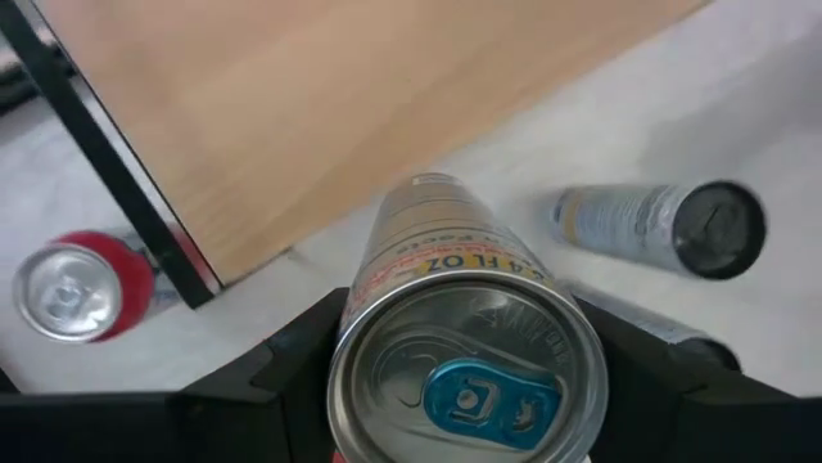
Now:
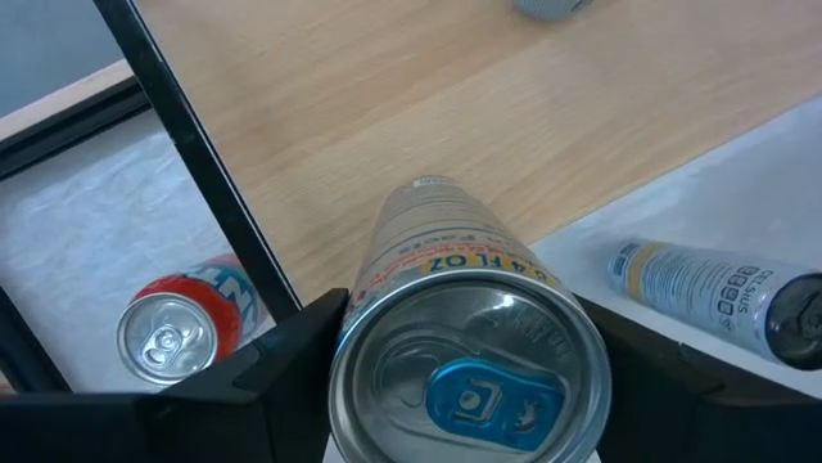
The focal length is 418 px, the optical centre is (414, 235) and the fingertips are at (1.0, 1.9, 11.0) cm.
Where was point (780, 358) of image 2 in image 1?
[694, 272]
